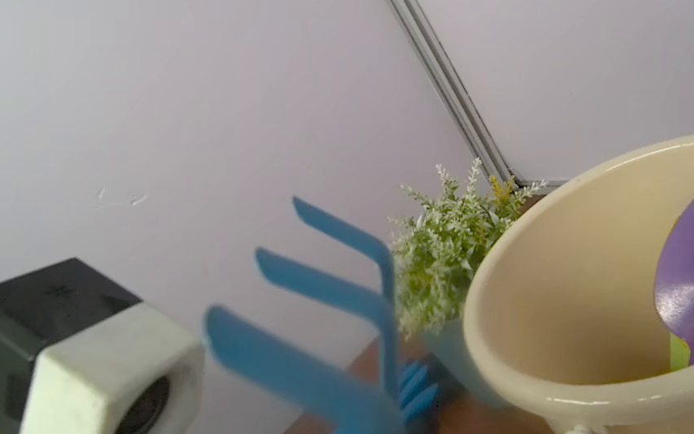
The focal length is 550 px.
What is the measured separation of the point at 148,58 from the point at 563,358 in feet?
1.834

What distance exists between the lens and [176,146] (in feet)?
2.285

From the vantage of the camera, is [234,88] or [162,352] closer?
[162,352]

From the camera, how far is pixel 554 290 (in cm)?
39.8

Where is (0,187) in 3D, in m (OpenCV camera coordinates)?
(-0.382, -0.031, 0.623)

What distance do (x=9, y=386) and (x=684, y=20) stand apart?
2.004ft

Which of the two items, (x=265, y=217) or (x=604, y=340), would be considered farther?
(x=265, y=217)

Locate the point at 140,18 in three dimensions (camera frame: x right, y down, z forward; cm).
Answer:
(-24.7, -22.5, 66.8)

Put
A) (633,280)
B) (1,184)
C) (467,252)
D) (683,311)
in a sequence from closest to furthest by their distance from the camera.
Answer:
(683,311), (633,280), (467,252), (1,184)

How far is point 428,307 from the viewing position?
484mm

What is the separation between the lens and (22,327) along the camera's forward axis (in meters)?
0.123

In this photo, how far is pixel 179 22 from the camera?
2.252 feet

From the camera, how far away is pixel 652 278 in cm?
39.1

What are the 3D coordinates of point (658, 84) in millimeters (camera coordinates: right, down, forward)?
(342, -135, 590)

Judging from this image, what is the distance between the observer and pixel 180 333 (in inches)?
5.55

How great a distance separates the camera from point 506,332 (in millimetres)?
363

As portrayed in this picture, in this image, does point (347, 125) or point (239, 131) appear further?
point (347, 125)

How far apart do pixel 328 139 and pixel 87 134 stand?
307 mm

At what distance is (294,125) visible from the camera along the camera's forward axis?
76.1cm

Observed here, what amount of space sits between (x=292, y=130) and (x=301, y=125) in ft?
0.049

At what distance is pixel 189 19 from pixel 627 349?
23.29 inches

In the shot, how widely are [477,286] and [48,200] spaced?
511 mm

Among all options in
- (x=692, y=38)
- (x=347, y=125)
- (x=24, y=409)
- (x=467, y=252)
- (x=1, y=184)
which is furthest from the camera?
(x=347, y=125)
